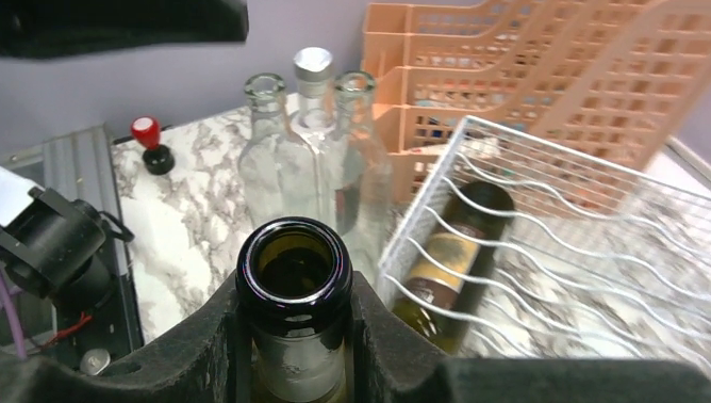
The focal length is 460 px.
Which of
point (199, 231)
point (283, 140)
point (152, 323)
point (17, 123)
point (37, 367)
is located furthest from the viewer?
point (17, 123)

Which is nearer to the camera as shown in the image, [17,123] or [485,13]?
[17,123]

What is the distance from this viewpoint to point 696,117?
25.46 inches

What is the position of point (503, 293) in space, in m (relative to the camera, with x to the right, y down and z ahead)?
(0.162, 0.101, 0.515)

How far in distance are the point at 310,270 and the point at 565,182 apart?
466 millimetres

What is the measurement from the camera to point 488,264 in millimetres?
455

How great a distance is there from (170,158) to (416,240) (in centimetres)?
37.6

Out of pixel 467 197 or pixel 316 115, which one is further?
pixel 467 197

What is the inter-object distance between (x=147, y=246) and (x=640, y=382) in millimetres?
578

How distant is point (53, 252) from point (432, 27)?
60.6cm

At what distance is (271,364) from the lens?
0.121 meters

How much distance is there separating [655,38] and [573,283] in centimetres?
25.1

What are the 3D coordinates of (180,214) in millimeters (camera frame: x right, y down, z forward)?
(-224, 17, 575)

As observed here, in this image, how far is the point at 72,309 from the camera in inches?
18.24

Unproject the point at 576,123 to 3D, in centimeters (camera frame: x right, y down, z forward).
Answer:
(21.7, -7.7, 47.5)

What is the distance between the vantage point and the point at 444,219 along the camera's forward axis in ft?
1.577

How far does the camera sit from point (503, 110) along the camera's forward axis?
22.21 inches

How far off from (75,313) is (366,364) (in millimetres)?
506

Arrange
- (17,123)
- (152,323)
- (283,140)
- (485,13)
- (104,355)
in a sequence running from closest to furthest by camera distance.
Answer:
(283,140), (104,355), (152,323), (17,123), (485,13)

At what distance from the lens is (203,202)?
589 millimetres

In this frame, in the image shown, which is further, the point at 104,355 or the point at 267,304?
the point at 104,355

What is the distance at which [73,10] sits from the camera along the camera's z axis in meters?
0.144

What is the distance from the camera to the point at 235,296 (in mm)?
113
